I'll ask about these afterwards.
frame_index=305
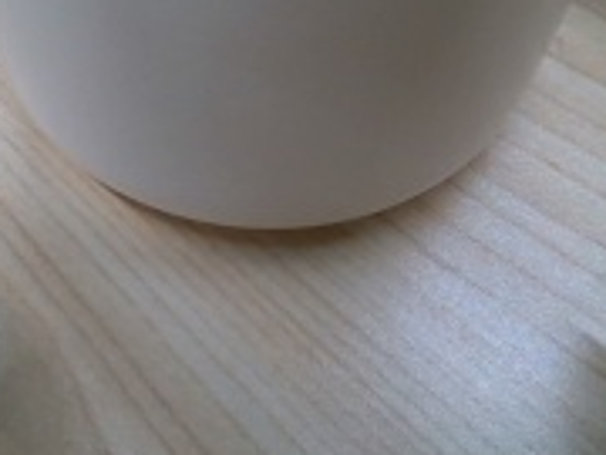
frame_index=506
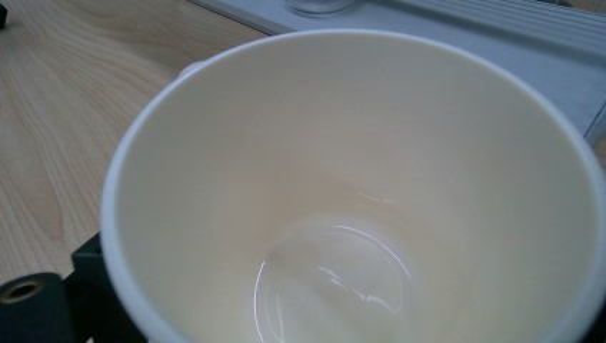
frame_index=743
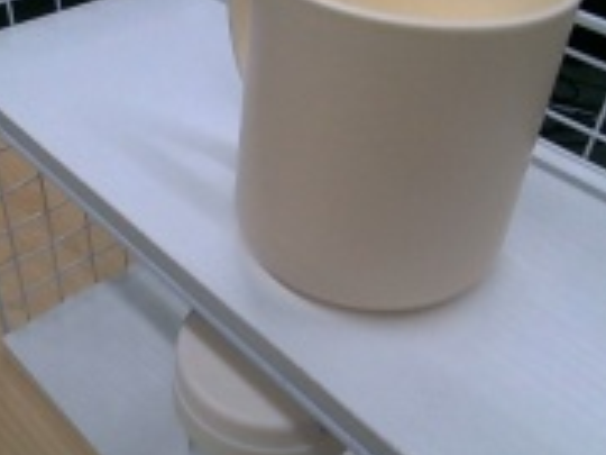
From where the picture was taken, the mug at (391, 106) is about 0.17 m away.
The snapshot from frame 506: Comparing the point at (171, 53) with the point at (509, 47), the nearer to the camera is the point at (509, 47).
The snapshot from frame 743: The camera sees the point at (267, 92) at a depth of 0.18 m.
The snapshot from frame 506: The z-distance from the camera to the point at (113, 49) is 0.28 m.
